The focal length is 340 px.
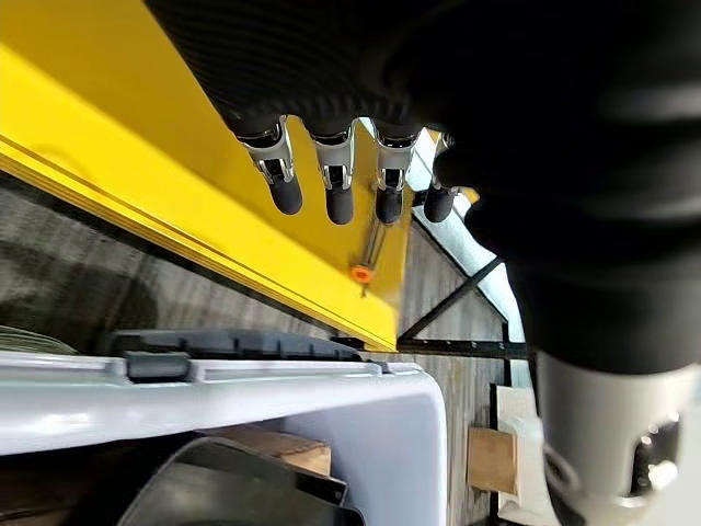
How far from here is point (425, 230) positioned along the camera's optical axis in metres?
1.270

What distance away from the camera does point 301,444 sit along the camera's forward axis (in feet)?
0.925

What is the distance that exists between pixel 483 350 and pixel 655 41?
636 millimetres

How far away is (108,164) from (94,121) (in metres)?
0.040

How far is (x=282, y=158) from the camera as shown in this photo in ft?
0.451

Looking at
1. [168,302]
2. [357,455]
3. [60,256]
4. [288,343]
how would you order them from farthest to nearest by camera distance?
[168,302], [60,256], [357,455], [288,343]

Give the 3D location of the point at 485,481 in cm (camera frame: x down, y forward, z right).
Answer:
(69.4, 122.5, 45.3)

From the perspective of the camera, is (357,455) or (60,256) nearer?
(357,455)

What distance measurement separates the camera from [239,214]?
42.8cm

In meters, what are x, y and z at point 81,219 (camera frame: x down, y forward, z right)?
(-0.083, 0.430, -0.345)

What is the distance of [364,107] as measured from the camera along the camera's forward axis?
2.96 inches

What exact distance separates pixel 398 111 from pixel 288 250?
0.428 metres

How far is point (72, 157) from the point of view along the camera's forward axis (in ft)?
0.981

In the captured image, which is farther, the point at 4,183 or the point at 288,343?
the point at 4,183

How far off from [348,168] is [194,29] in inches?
3.78

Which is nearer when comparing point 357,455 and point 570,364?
point 570,364

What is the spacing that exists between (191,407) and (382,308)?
555 mm

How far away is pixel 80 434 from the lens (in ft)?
0.322

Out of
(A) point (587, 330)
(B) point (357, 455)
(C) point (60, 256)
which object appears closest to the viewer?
(A) point (587, 330)

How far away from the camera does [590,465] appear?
0.072 m

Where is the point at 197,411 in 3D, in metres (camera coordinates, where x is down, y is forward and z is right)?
(0.045, 0.125, -0.058)

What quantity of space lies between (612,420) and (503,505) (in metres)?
1.521

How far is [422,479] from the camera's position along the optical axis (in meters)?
0.320
